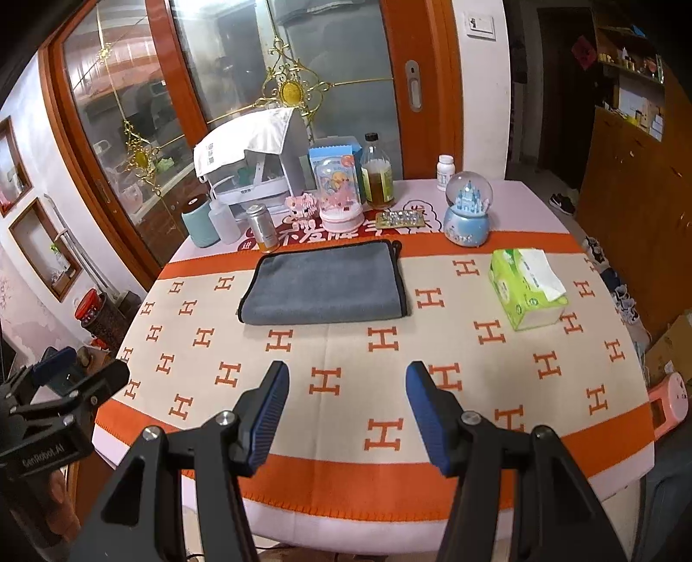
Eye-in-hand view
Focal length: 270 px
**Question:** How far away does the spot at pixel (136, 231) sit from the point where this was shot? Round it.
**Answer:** 102 cm.

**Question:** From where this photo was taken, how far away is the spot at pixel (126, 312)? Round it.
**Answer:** 129 cm.

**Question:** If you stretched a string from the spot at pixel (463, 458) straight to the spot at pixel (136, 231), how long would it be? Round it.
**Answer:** 153 cm.

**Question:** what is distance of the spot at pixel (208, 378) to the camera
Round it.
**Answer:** 41 cm.

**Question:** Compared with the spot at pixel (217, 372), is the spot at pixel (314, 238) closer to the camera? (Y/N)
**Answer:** N.

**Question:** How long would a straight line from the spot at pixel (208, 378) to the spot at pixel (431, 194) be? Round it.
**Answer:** 70 cm.

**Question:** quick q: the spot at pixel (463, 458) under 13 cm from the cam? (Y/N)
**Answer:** Y.

